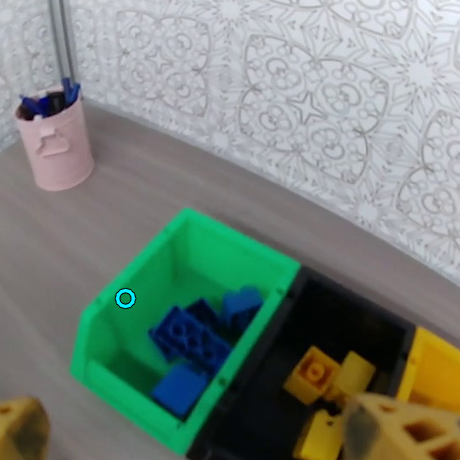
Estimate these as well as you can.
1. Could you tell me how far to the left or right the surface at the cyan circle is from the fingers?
Close to 6.4 cm to the left.
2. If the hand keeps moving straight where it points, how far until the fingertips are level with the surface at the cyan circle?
18.5 cm ahead.
